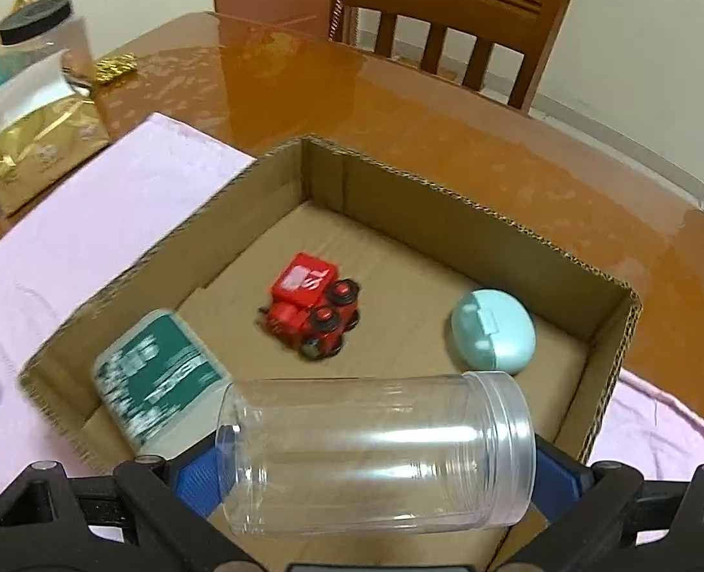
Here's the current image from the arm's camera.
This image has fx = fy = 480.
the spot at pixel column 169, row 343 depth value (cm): 23.6
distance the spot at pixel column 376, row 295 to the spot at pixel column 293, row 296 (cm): 6.3
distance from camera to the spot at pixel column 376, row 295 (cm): 31.4
